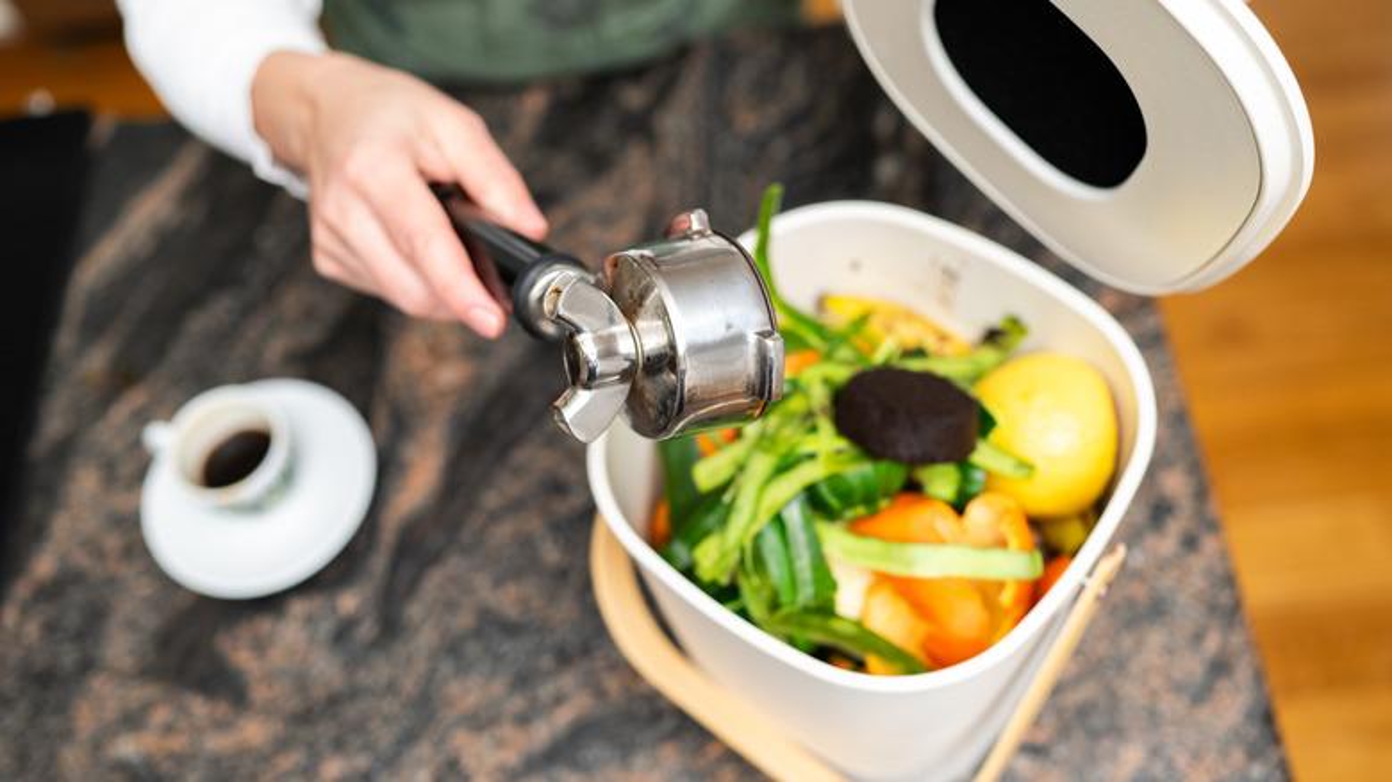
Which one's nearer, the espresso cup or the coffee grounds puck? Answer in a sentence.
In the comparison between the espresso cup and the coffee grounds puck, the closer to the camera is the coffee grounds puck.

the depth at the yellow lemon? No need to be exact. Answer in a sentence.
From the viewpoint of this photo, the yellow lemon is 62 cm away.

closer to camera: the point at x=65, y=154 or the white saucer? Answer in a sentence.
Weighing the point at x=65, y=154 against the white saucer for camera distance, the nearer is the white saucer.

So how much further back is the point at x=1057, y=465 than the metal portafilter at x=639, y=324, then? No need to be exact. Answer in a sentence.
Measured from the camera, the point at x=1057, y=465 sits behind the metal portafilter at x=639, y=324 by 12 cm.

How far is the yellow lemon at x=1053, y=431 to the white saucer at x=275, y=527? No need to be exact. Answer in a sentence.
The Euclidean distance from the yellow lemon at x=1053, y=431 to the white saucer at x=275, y=527 measures 38 cm.

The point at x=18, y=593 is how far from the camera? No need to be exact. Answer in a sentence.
The camera sees the point at x=18, y=593 at a depth of 78 cm.

